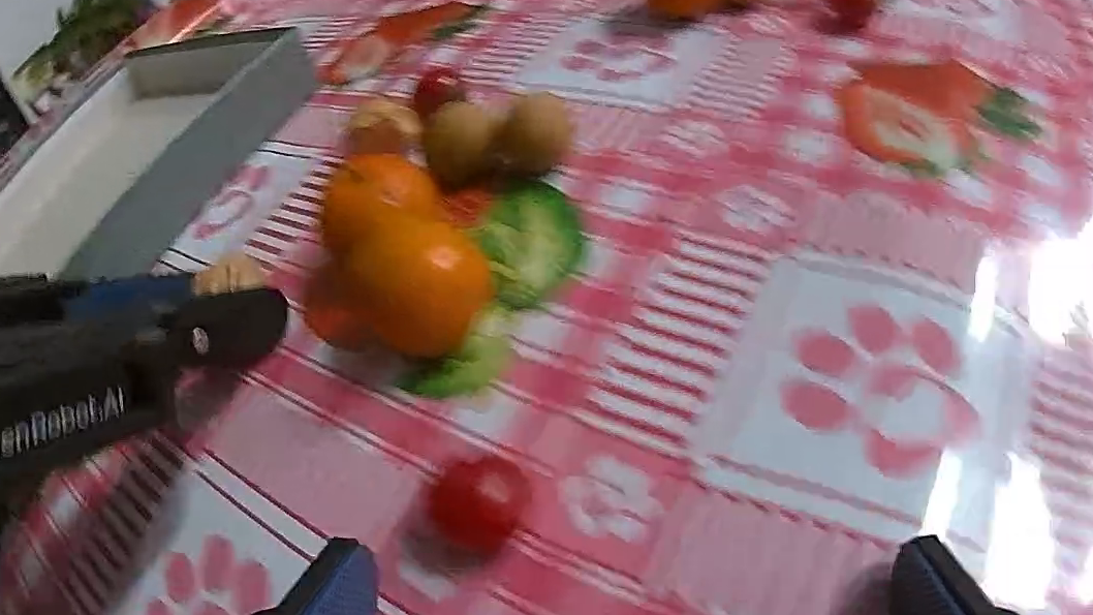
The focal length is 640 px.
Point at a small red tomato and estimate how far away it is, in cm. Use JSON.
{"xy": [478, 501], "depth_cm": 11.8}
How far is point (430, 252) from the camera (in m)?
0.14
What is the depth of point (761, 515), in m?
0.13
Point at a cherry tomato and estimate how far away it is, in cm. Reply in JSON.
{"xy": [851, 2], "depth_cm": 22.7}
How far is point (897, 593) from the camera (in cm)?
10.9
